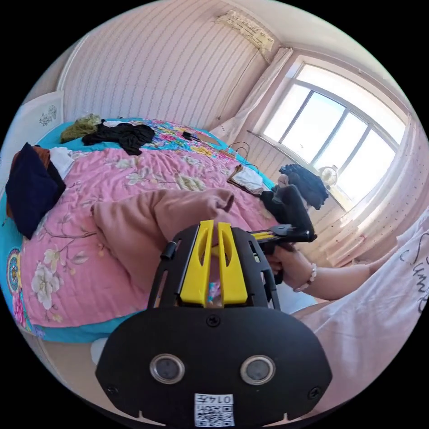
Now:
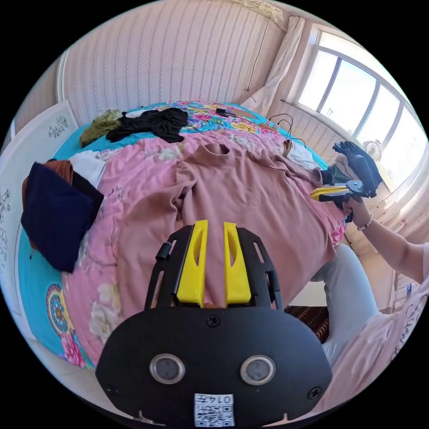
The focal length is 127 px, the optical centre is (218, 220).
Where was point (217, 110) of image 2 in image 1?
[184, 133]
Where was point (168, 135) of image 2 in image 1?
[130, 148]
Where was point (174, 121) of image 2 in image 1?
[140, 137]
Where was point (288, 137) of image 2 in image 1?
[243, 162]
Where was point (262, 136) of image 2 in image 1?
[217, 160]
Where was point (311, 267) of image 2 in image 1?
hidden
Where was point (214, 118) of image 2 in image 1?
[177, 139]
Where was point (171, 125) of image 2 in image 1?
[136, 140]
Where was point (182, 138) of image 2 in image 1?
[140, 153]
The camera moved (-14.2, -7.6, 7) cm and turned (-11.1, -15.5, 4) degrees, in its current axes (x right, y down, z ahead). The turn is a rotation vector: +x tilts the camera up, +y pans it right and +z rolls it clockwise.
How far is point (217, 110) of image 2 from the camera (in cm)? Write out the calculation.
In image 1: (184, 133)
Lens distortion: too large to triangulate
Depth by eye ≈ 98.9 cm
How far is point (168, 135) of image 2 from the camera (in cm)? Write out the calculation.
In image 1: (130, 148)
Lens distortion: too large to triangulate
Depth by eye ≈ 58.4 cm
